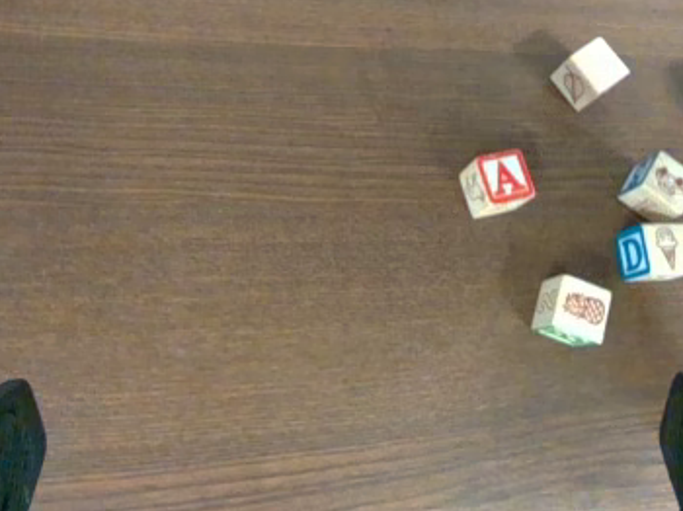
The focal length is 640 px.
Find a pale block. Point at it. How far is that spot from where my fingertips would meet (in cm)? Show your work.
Where the fingertips would meet: at (350, 413), depth ≈ 9.5 cm
Pale block: at (592, 71), depth ≈ 40.5 cm
Ahead = object depth - fingertip depth = 40.5 - 9.5 = 31.0 cm
Right of the fingertips ≈ 15.2 cm
Down from the fingertips ≈ -10.9 cm
Distance = sqrt(ahead^2 + right^2 + down^2) = sqrt(31.0^2 + 15.2^2 + (-10.9)^2) = 36.2 cm
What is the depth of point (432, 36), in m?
0.429
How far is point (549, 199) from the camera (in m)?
0.406
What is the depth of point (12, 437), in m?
0.087
